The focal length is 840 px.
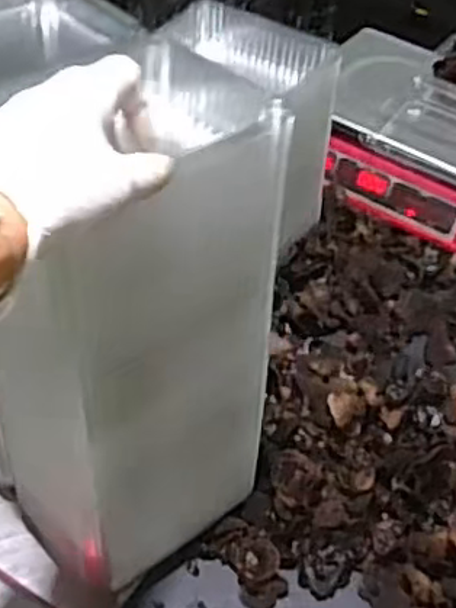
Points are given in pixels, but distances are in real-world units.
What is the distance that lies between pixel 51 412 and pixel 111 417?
0.039 meters

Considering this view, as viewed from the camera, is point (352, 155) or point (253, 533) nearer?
point (253, 533)

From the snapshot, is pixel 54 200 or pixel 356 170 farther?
pixel 356 170

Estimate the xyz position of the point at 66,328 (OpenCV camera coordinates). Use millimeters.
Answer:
(-92, 15, 478)

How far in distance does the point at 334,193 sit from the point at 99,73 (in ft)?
2.139

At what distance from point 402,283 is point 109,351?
1.675 feet

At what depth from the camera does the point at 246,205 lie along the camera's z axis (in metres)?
0.514

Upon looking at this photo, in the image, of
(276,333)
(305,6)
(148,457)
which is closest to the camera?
(148,457)

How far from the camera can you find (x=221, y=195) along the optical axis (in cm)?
49.7

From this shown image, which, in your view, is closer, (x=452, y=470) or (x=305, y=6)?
(x=452, y=470)

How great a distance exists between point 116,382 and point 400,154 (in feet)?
1.889

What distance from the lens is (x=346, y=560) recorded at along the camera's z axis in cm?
70.2

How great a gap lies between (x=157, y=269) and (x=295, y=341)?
0.386m

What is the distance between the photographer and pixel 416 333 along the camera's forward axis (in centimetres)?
90.4

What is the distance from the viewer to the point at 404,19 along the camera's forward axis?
2.398 m

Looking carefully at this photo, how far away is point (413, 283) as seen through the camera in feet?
3.076

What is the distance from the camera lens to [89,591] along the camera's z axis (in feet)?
2.223

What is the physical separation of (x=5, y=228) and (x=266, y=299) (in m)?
0.270

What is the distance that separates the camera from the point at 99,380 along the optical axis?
514 millimetres

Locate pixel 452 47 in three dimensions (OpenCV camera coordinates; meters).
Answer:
(0.280, -0.317, 1.081)

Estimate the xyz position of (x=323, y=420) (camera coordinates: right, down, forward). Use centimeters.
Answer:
(8.7, 10.6, 75.6)

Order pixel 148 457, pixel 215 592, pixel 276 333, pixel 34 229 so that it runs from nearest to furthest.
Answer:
pixel 34 229 < pixel 148 457 < pixel 215 592 < pixel 276 333

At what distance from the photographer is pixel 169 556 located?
685 mm
